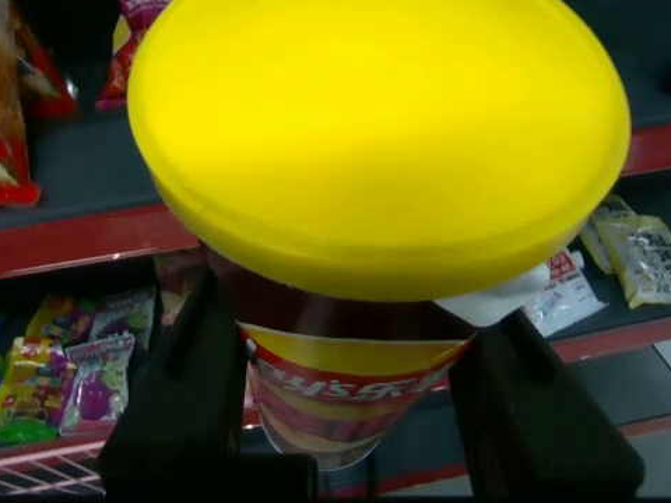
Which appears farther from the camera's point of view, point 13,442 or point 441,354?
point 13,442

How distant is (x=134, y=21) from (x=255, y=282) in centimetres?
47.6

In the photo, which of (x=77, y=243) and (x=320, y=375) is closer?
(x=320, y=375)

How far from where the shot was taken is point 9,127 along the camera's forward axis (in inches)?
14.93

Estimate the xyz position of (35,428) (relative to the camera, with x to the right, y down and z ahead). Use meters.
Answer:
(-0.448, 0.265, 0.642)

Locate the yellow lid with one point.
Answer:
(376, 140)

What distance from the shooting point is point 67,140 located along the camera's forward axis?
0.43 m

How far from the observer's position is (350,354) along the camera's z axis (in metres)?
0.07

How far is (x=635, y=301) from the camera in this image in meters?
0.80

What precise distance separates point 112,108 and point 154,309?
413mm

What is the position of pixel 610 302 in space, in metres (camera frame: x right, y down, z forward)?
(0.470, 0.088, 0.801)

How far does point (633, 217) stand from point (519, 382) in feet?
3.27

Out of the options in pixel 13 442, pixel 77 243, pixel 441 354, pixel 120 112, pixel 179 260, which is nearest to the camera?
pixel 441 354

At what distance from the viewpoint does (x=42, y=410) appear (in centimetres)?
65.6

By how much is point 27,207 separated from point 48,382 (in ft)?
1.49

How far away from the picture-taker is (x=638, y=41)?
54.4 cm

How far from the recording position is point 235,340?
83 millimetres

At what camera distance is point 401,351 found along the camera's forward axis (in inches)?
2.80
